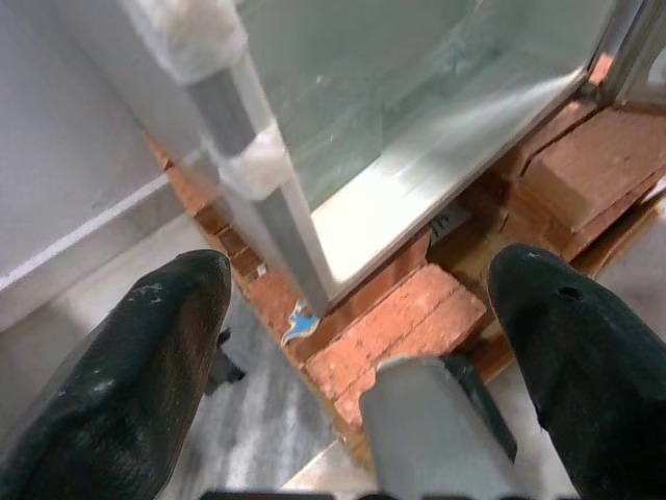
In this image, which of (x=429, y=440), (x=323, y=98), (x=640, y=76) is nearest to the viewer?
(x=429, y=440)

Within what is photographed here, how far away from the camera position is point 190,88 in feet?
0.52

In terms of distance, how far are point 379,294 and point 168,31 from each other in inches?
14.95

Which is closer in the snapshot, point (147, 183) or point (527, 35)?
point (527, 35)

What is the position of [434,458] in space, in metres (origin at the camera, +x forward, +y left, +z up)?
(0.204, -0.047, -0.101)

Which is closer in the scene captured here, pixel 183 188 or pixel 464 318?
pixel 464 318

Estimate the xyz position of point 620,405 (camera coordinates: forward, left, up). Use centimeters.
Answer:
(6.0, -4.0, -2.2)

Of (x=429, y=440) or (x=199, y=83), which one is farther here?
(x=429, y=440)

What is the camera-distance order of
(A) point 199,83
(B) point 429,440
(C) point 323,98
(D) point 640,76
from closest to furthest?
(A) point 199,83 < (B) point 429,440 < (C) point 323,98 < (D) point 640,76

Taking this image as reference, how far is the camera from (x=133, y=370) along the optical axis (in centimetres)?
5.8

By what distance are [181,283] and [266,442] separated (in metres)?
0.59

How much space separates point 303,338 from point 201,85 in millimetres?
321

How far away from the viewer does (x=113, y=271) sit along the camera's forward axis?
2.512 ft

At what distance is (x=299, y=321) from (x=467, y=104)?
0.972ft

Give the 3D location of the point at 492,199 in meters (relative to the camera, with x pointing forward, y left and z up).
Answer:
(0.610, -0.223, 0.072)

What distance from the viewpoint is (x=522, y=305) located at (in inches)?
3.28

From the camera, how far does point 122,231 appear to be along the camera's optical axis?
30.56 inches

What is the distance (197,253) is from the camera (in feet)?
0.31

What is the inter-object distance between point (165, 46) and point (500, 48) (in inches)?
18.09

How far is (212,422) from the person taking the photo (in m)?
0.65

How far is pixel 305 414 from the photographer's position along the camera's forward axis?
0.61 meters

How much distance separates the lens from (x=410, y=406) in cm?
24.5

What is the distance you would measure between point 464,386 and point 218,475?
0.47 metres
